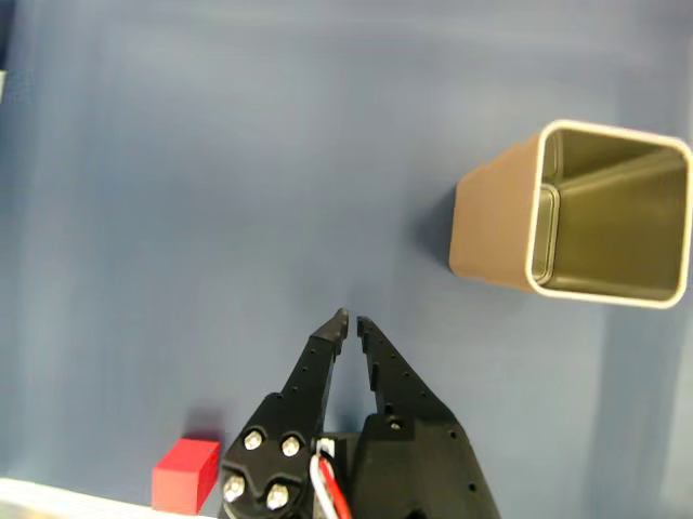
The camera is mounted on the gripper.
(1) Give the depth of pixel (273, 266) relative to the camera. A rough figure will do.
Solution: 0.19 m
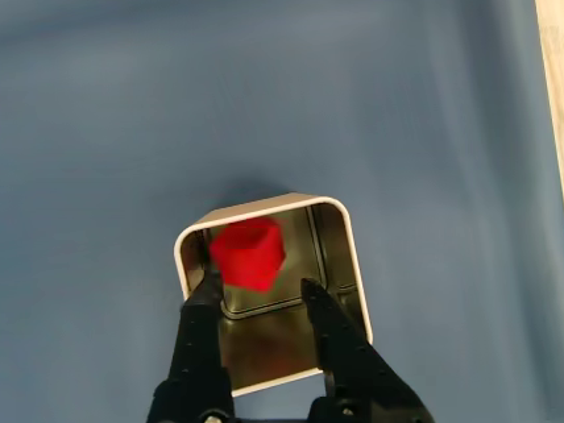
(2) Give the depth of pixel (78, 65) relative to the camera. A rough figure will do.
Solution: 0.20 m
